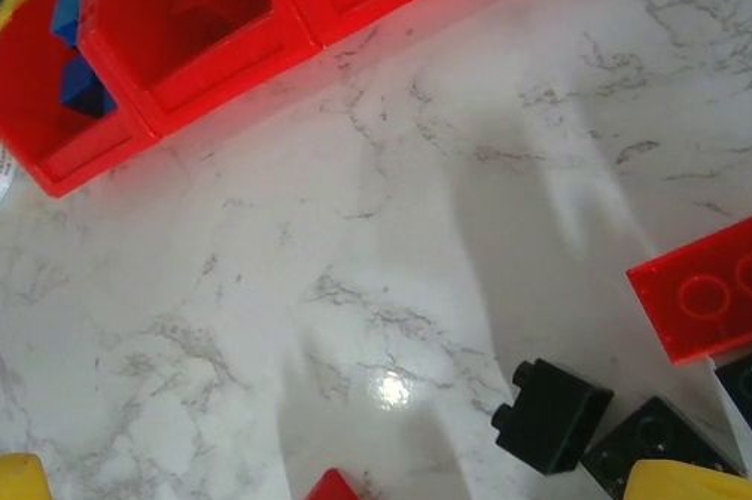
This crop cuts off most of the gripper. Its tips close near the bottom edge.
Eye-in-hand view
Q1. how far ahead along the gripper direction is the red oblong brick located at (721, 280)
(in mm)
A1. I'd say 85 millimetres.

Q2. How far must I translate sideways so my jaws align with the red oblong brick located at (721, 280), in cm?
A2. Approximately 11.3 centimetres right.

